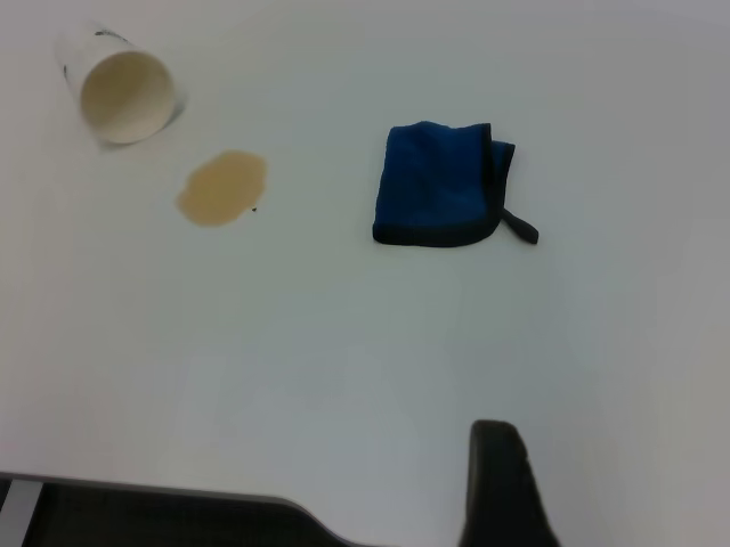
Query: 40 cm — is the spot at (686,57) closer than that to the camera? Return JSON.
Result: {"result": false}
Query: If I'm looking through this camera, how far away is the spot at (481,498)? (Unit: cm) Return JSON.
Result: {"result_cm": 9.7}
Query: What distance is the spot at (655,334) from the camera at? (Unit: cm) Return JSON.
Result: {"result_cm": 51.7}
Query: Distance of the spot at (180,294) from the lens? (Unit: cm) Return JSON.
Result: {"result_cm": 56.3}
Query: How much distance separates the camera from the spot at (418,359)? (Unit: cm) Return JSON.
Result: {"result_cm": 51.7}
Query: Is the spot at (228,427) less than 20 cm out from the lens? Return JSON.
Result: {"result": false}
Query: For this image, determine the depth of the spot at (413,448). (Unit: cm) Return JSON.
Result: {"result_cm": 48.1}
